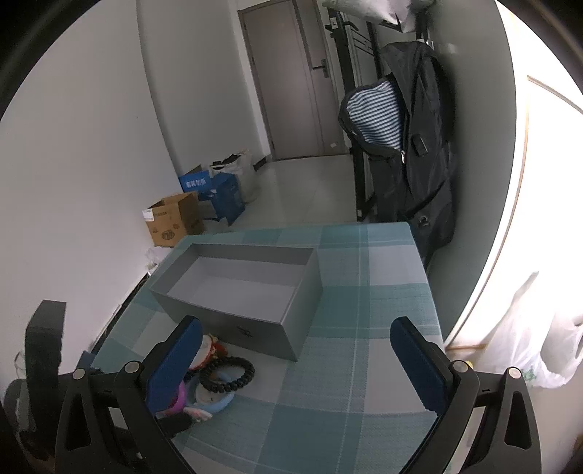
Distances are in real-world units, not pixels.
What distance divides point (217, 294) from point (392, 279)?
8.75 inches

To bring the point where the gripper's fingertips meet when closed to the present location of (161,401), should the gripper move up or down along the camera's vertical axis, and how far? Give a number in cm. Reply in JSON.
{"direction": "down", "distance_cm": 1.7}

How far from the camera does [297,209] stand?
1.36 meters

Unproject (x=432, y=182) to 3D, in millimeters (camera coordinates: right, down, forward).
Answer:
(237, -124, 331)

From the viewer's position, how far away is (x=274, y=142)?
233.2cm

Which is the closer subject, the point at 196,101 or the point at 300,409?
the point at 300,409

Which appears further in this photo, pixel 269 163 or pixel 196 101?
pixel 269 163

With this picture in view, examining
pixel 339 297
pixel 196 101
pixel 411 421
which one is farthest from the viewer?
pixel 196 101

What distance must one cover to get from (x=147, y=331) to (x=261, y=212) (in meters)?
1.24

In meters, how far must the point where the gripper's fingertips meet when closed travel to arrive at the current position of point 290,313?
0.04

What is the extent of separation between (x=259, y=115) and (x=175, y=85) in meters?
1.23

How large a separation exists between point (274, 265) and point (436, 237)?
1.102 ft

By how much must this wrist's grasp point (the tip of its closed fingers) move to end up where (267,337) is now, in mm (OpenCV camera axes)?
(-27, 34, 47)

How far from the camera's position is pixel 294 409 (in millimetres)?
154

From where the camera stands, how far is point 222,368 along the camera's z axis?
0.20 meters

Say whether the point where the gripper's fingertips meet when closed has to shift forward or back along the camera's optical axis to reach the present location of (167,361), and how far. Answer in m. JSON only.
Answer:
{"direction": "back", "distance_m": 0.063}

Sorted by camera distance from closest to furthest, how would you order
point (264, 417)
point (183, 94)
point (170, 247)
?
point (264, 417) < point (170, 247) < point (183, 94)

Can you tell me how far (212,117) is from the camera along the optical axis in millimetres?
1459

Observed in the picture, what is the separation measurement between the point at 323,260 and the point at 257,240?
0.13m

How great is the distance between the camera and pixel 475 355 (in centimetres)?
38.6

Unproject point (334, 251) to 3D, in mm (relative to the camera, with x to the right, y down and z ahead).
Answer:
(51, -1, 314)

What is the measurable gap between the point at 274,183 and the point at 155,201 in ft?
3.37

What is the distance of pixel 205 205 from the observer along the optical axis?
1.27m

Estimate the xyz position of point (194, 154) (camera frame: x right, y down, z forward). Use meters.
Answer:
(-0.722, -0.683, 1.340)

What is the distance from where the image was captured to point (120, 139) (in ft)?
2.46

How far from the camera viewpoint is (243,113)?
189.4 centimetres

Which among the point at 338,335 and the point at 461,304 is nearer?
the point at 338,335
